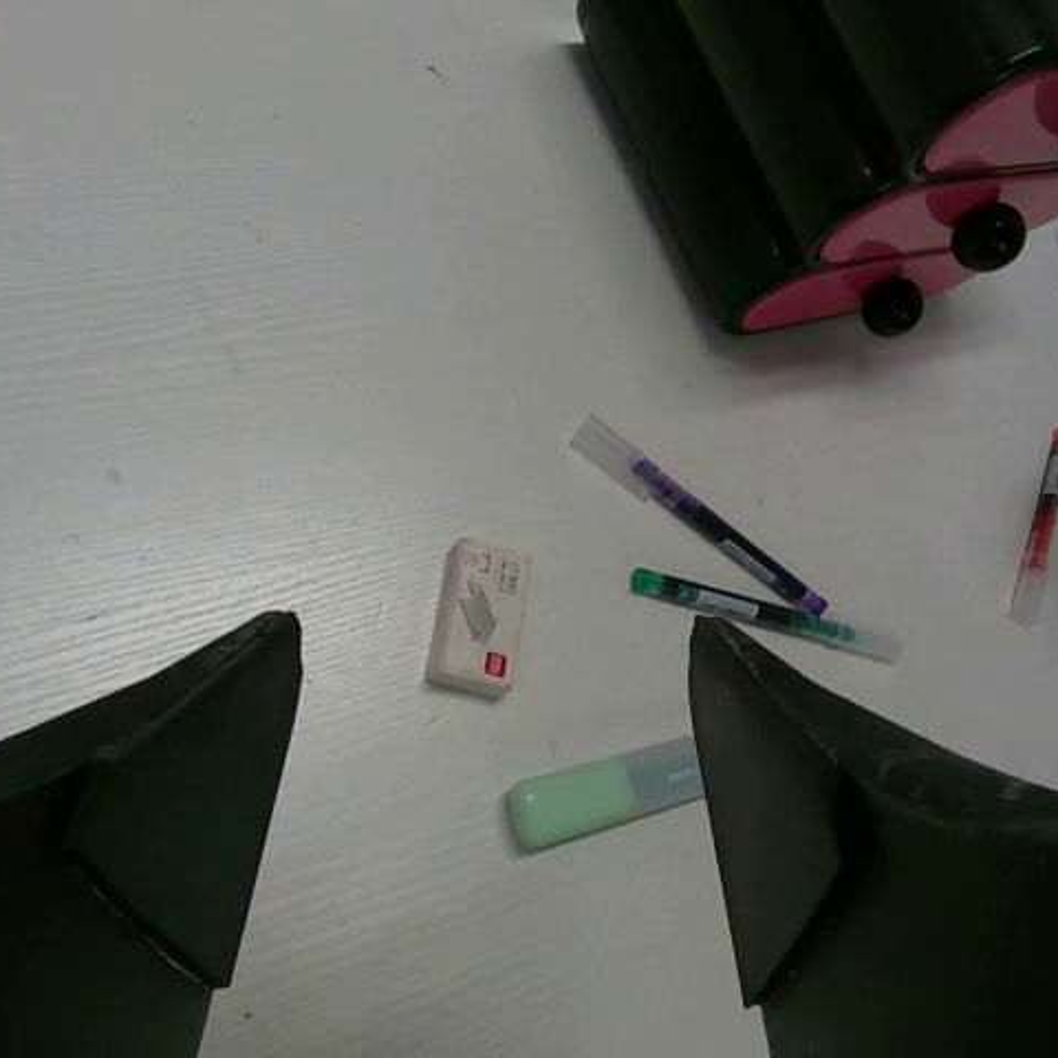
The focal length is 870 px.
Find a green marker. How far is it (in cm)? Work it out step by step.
Position in the image: (560, 805)
Edge pixels: (596, 760), (616, 825)
Apparent size = √((616 - 596)² + (825 - 760)²) = 68 px
Physical size ≈ 2.5 cm
Depth = focal length × physical size / apparent size = 870 × 2.5 / 68 = 32.0 cm
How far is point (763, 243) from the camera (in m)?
0.39
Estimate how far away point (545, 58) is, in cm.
45.7
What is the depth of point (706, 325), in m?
0.44
